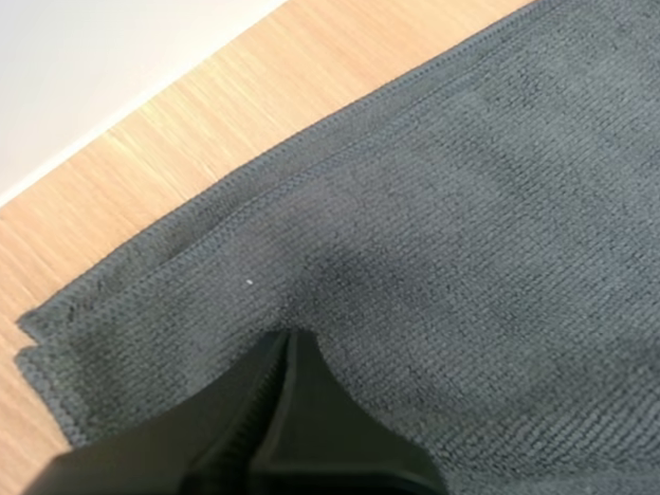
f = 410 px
[INFO] the towel seen at (496,206) depth estimate (centimeters): 14.1
[INFO] depth reading for the spot at pixel (122,255) (centimeters): 12.9
[INFO] the towel seen at (496,206) distance from the spot at pixel (122,255) (centimeters): 12.5
[INFO] Euclidean the spot at pixel (606,350)–the spot at pixel (25,393) (centimeters): 17.7
[INFO] the spot at pixel (286,126) to the spot at pixel (488,484) straight line (centimeters): 12.8
[INFO] the spot at pixel (286,126) camera depth (centimeters): 14.1
[INFO] the spot at pixel (202,43) camera depth (centimeters): 14.2
